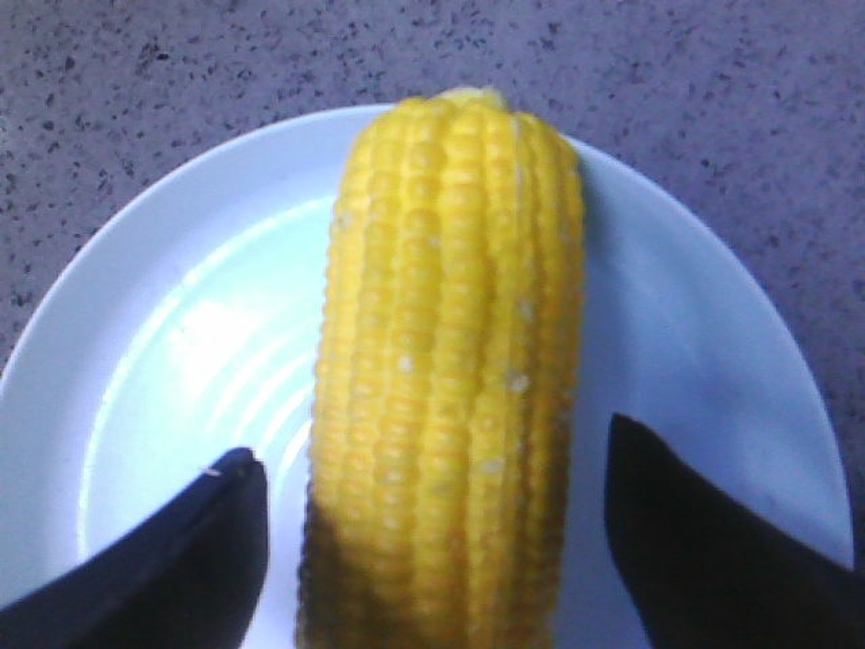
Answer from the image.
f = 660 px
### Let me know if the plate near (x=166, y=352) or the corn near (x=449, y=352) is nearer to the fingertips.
The answer is the corn.

